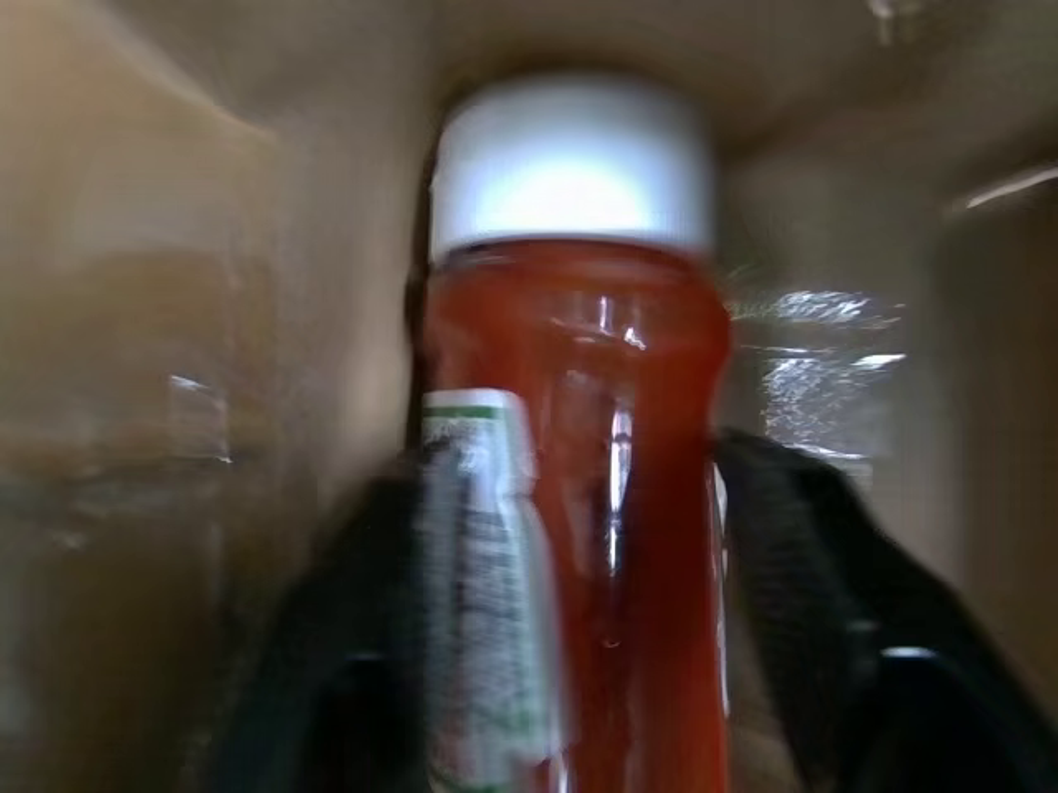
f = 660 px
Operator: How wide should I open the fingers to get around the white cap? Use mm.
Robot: 24 mm
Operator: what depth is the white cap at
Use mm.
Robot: 96 mm
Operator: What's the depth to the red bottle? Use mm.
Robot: 95 mm
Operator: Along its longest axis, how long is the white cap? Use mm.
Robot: 43 mm
